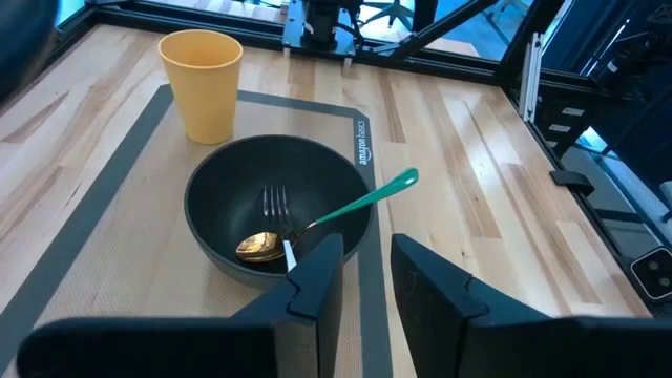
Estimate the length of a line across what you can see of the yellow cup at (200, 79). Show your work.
Real span ≈ 12.3 cm
Edge pixels: (200, 30), (200, 142)
Span in the image = 142 − 30 = 112 px
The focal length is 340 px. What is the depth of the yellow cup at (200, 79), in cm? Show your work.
Depth = focal length × real span / span in the image = 340 × 12.3 / 112 = 37.3 cm
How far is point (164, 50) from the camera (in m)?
0.342
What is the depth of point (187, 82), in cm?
33.7
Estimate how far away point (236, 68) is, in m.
0.355
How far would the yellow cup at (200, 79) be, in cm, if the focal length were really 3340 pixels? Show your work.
Depth = focal length × real span / span in the image = 3340 × 12.3 / 112 = 366.8 cm
